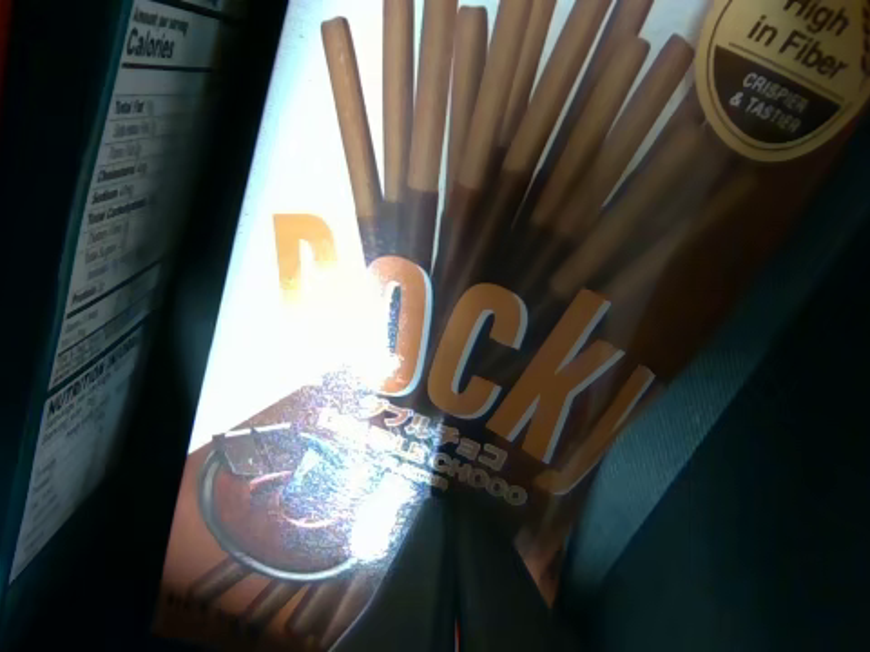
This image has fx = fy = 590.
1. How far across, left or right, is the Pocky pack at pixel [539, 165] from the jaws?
That's 1.2 cm to the right.
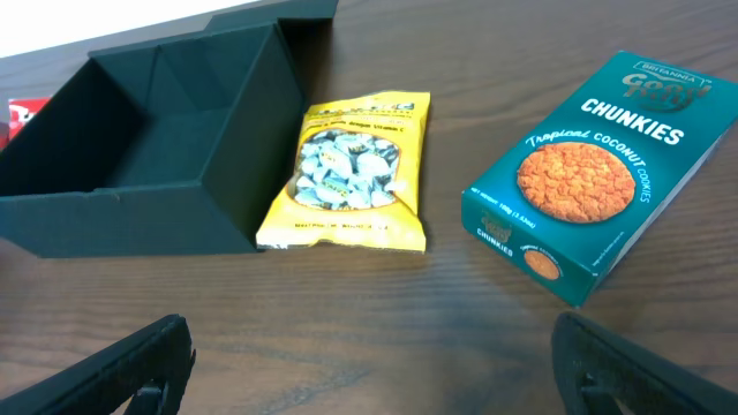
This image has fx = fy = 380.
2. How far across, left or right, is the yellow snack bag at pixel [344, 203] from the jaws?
That's 1.5 cm to the left.
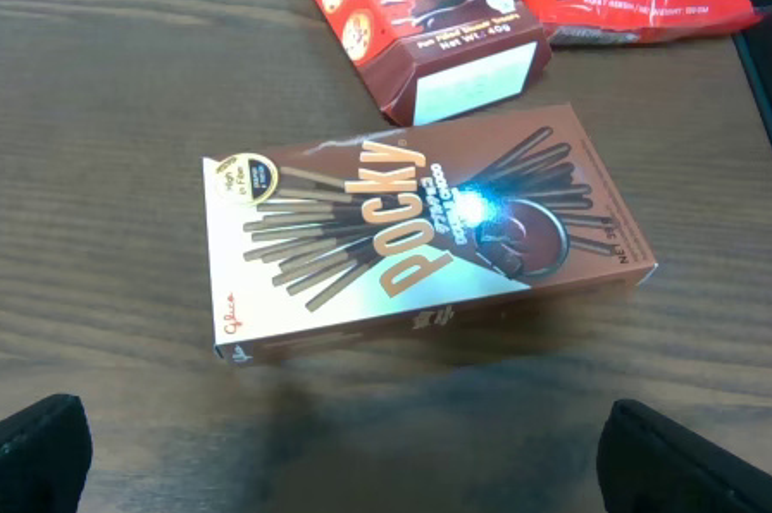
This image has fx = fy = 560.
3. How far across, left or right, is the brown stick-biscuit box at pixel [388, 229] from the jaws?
That's 1.7 cm to the right.
